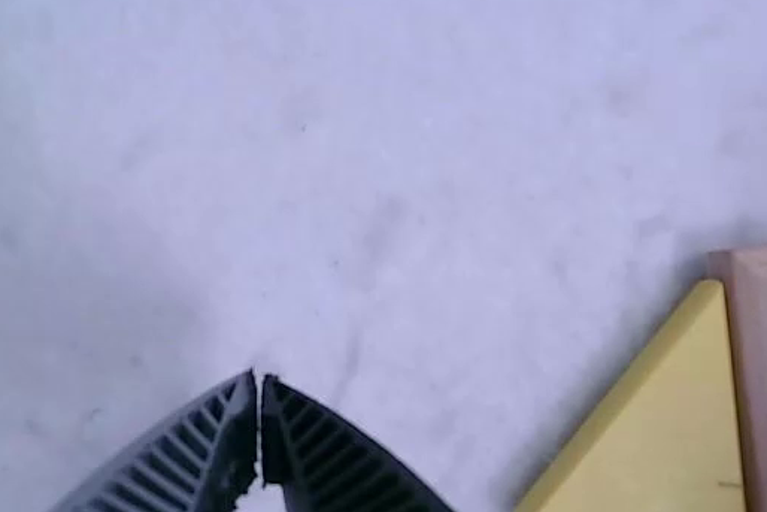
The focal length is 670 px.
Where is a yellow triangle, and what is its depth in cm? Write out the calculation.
Position in the image: (669, 485)
Opposite edges: (540, 473), (740, 455)
Size in the image = sqrt((740 - 540)^2 + (473 - 455)^2) = 201 px
True size: about 4.4 cm
Depth = focal length * true size / size in the image = 670 * 4.4 / 201 = 14.7 cm
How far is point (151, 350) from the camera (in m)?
0.16
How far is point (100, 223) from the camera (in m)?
0.16
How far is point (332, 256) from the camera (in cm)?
15.7
